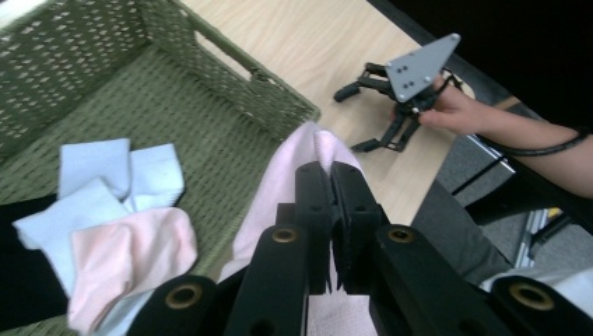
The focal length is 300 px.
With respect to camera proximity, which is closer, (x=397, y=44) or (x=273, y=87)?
(x=273, y=87)

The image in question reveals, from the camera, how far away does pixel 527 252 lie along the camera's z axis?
1.34 m

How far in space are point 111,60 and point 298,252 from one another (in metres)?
0.42

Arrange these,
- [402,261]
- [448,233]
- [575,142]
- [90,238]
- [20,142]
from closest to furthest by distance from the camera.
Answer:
[402,261]
[90,238]
[20,142]
[575,142]
[448,233]

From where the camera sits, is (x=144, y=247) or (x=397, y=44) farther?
(x=397, y=44)

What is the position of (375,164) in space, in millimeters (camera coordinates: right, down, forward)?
(119, -6, 458)

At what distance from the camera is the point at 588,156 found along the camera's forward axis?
42.3cm

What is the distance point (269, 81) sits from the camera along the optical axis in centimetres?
32.7

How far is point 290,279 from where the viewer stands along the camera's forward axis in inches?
2.28

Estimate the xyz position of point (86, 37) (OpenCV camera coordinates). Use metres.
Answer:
(-0.228, -0.142, 0.326)

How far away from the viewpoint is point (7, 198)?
31.7 cm

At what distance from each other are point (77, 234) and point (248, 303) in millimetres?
314

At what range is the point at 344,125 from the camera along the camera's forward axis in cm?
46.6

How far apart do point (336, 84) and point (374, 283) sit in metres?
0.44

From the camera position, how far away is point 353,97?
1.590 ft

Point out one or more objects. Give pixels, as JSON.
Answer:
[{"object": "pink cloth", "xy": [283, 182]}]

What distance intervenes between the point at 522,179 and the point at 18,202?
2.409 feet

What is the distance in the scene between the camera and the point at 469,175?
54.17 inches
